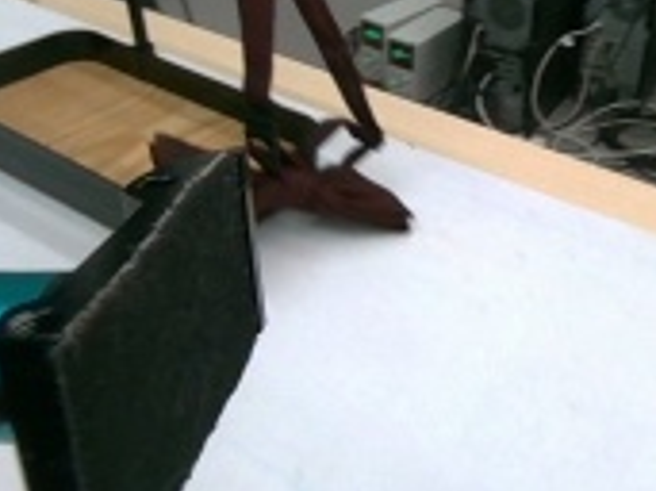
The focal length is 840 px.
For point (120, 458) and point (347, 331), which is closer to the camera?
point (120, 458)

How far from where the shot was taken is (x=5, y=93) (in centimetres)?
50.6

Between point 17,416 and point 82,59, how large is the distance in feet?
1.623

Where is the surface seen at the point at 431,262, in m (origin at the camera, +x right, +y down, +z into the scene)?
(0.048, 0.008, 0.383)

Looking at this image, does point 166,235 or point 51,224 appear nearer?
point 166,235

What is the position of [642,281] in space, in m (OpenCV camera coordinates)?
(0.143, 0.018, 0.364)

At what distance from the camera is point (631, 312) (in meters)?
0.349

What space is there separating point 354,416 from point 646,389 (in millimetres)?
113

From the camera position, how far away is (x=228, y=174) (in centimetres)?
9.6

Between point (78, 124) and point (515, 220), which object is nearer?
point (515, 220)

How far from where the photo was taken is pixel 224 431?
317 mm

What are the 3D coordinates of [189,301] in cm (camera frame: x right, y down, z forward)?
(-1.3, 0.5, 8.9)

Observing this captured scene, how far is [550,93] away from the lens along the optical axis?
5.626ft

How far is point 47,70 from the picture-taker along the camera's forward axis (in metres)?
0.527

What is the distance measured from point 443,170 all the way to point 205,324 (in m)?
0.362

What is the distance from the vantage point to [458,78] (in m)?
1.667

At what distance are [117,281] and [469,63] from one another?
5.465ft

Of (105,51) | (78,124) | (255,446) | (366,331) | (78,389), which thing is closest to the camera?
(78,389)

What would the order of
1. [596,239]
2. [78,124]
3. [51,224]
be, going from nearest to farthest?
[596,239] < [51,224] < [78,124]

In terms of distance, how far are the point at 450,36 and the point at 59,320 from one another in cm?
180.5

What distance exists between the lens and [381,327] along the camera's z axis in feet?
1.157

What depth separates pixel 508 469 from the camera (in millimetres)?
293

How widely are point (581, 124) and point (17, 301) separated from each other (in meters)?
1.723
